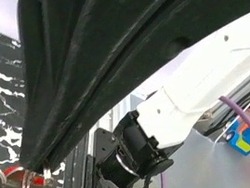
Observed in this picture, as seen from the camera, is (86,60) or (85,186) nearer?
(86,60)

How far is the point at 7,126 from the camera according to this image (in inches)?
21.71

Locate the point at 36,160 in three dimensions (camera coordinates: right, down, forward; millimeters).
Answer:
(-36, 27, 146)

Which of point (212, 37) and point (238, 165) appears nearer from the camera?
point (212, 37)

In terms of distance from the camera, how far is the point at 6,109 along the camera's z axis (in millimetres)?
574

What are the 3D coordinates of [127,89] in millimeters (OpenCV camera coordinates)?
(1, -1, 137)

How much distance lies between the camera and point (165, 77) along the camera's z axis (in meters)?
0.836

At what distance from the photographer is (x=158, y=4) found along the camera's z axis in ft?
0.373

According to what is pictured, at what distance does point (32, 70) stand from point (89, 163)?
461 millimetres

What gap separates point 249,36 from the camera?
0.394 meters

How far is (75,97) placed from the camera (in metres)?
0.132

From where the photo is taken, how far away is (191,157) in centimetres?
78.0

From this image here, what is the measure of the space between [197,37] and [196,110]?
345 millimetres

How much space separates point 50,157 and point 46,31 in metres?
0.051

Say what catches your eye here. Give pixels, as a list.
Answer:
- red key [13,171]

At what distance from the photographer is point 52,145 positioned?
143 mm

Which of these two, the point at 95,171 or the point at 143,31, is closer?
the point at 143,31
